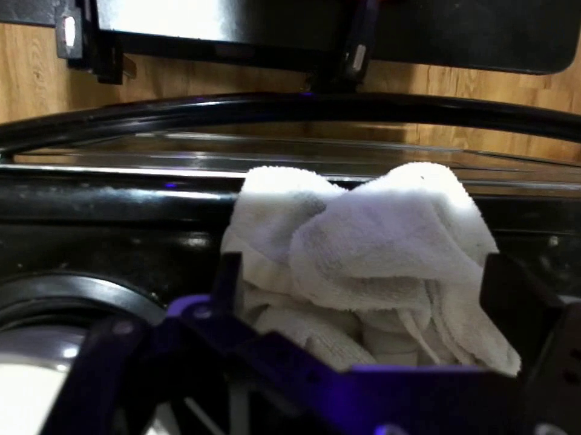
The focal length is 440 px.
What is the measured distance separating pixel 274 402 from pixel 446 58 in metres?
0.382

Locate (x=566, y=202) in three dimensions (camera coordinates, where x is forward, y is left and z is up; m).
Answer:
(0.298, -0.182, 0.010)

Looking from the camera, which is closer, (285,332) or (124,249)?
(285,332)

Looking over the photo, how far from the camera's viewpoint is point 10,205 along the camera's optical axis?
23.9 centimetres

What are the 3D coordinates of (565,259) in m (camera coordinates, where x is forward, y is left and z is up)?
(0.310, -0.188, -0.029)

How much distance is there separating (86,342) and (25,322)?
18.8cm

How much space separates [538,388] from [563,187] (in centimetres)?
28.6

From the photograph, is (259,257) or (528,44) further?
(528,44)

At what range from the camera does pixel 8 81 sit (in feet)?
3.364

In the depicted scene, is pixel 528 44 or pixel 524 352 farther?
pixel 528 44

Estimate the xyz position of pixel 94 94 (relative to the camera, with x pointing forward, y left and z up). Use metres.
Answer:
(1.067, 0.476, 0.299)

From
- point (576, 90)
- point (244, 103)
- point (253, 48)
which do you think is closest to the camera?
point (244, 103)

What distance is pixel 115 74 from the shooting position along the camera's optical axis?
397 millimetres

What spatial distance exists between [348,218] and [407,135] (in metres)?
1.059

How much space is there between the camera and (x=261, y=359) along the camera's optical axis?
89 millimetres

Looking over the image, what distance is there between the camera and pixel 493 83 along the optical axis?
1.218 metres

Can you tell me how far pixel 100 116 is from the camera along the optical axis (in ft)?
1.006

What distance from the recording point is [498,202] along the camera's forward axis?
0.290 m

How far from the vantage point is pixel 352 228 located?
0.683 feet

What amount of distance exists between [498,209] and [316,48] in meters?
0.189

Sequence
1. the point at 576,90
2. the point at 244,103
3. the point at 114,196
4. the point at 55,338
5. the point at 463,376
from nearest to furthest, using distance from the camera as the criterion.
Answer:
1. the point at 463,376
2. the point at 55,338
3. the point at 114,196
4. the point at 244,103
5. the point at 576,90

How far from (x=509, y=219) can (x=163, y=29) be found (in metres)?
0.287

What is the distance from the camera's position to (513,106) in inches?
14.46
